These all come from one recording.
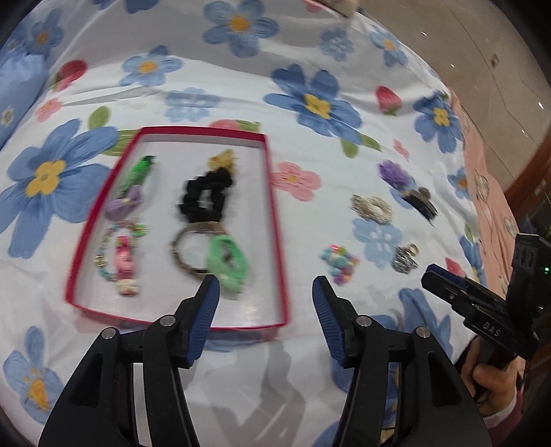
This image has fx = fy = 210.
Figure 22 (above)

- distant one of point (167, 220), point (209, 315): Point (167, 220)
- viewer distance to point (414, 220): 13.7 in
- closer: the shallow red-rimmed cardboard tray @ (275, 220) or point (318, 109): The shallow red-rimmed cardboard tray @ (275, 220)
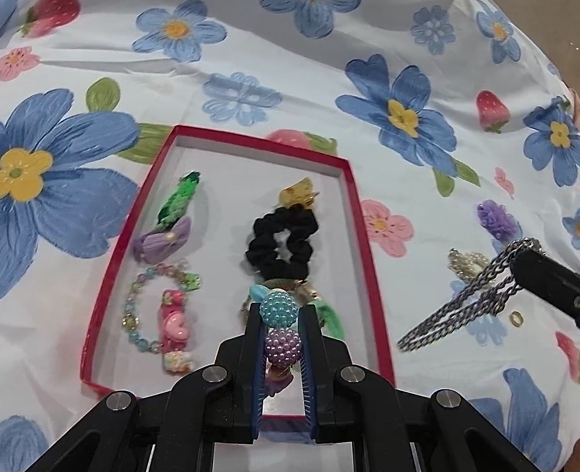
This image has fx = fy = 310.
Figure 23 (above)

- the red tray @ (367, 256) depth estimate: 11.2 in
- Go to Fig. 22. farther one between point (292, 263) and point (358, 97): Point (358, 97)
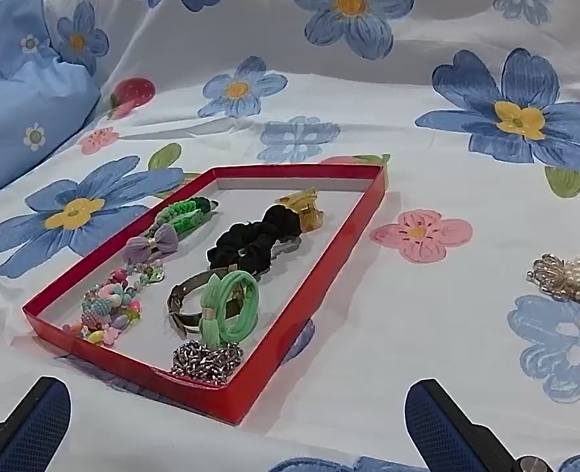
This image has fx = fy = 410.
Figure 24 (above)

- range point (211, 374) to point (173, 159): 15.9 in
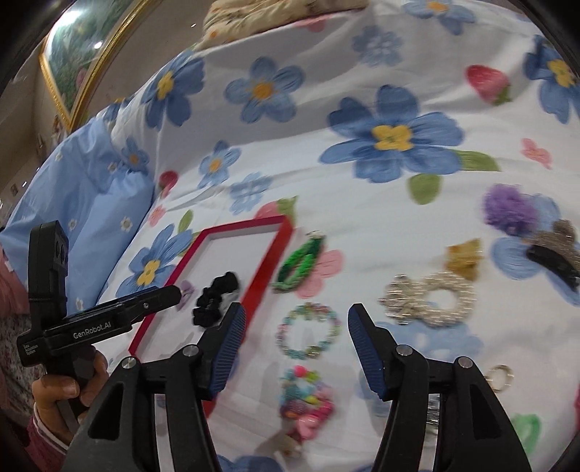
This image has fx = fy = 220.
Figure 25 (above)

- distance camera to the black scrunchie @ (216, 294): 10.9 in
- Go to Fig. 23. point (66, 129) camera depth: 10.9 in
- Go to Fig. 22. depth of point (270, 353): 5.8 in
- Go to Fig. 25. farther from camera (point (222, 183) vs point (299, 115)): Point (222, 183)
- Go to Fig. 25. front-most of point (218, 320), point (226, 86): Point (218, 320)
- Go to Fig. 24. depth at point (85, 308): 11.8 in
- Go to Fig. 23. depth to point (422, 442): 2.5 in
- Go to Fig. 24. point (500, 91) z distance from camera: 20.2 in
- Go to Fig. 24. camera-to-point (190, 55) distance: 25.7 in
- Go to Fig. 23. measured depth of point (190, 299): 9.2 in
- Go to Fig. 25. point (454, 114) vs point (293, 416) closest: Point (293, 416)
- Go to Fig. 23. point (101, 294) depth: 7.3 in
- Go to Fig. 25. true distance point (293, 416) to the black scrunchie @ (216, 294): 7.2 in
